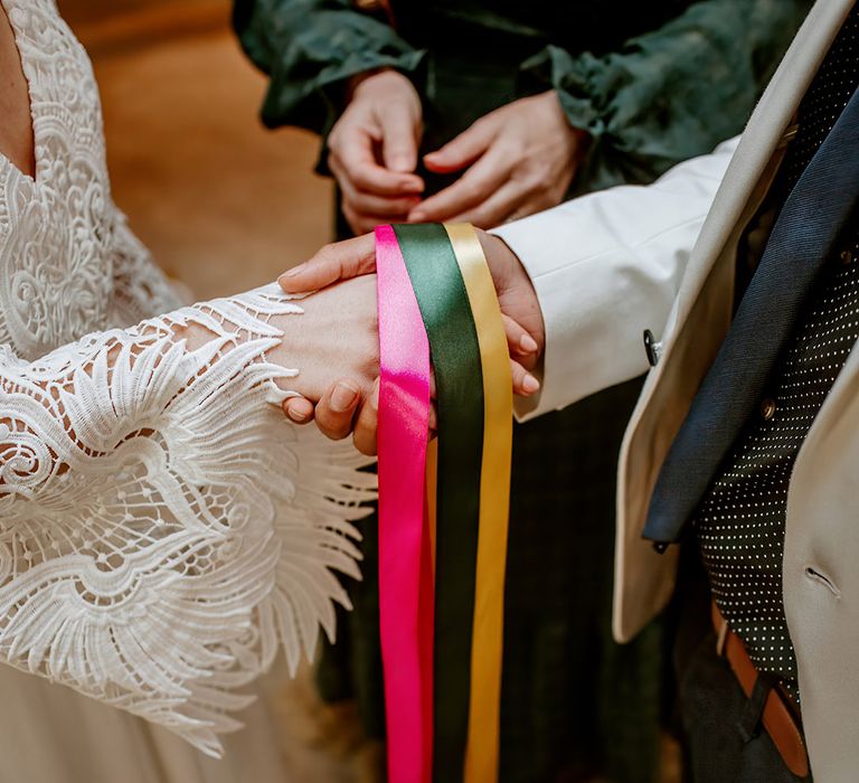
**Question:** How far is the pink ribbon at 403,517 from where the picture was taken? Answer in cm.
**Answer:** 86.4 cm.

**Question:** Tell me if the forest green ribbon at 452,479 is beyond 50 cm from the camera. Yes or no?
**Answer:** Yes.

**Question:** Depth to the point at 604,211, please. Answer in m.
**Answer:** 0.923 m.

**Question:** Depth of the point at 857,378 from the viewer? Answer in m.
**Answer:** 0.710 m.

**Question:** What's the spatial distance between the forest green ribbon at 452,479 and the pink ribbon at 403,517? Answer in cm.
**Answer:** 4.5 cm.

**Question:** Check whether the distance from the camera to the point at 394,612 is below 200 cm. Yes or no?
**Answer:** Yes.

